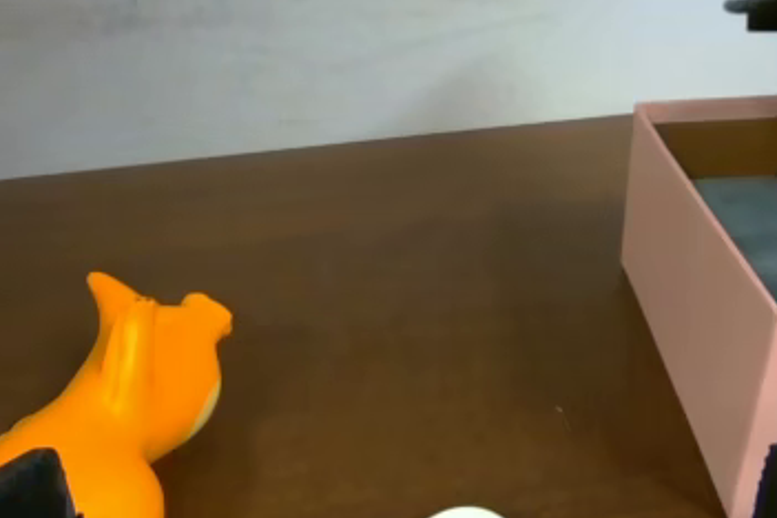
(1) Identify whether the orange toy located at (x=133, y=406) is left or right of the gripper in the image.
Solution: For the orange toy located at (x=133, y=406), it's left.
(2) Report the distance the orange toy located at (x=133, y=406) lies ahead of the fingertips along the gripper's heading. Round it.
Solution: Close to 15 cm.
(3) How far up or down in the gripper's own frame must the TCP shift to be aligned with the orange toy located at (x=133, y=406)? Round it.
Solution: Move 11 cm down.
